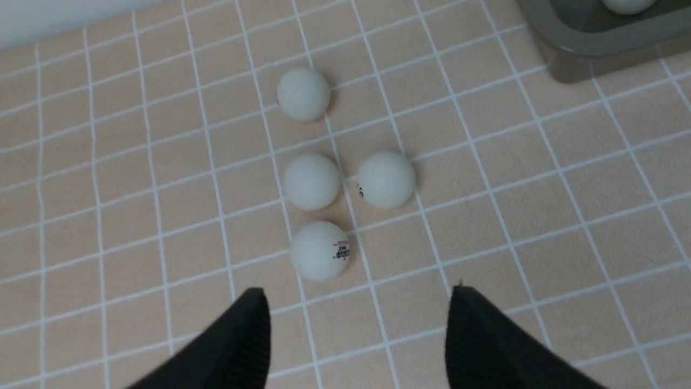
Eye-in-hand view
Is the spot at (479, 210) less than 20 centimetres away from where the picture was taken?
No.
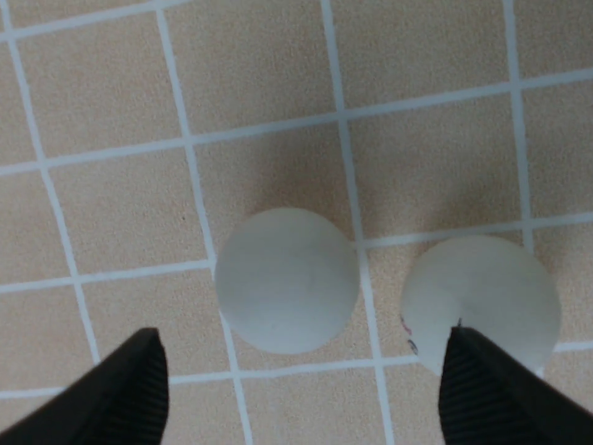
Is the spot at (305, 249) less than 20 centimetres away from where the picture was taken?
Yes.
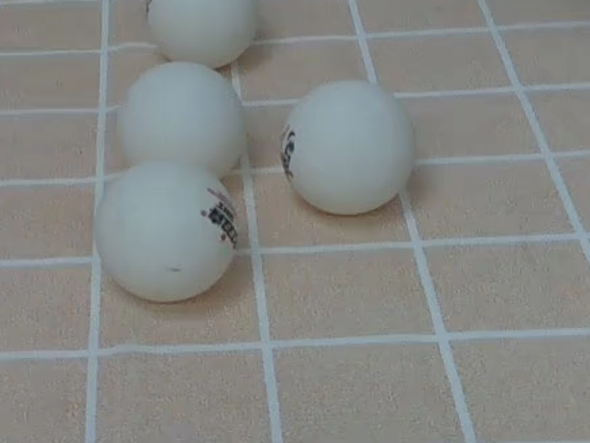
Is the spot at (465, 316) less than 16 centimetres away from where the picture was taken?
No.
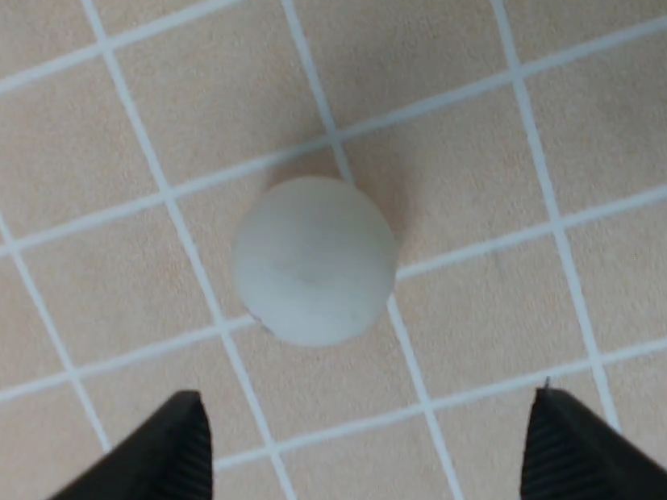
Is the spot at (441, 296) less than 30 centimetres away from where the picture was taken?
Yes.
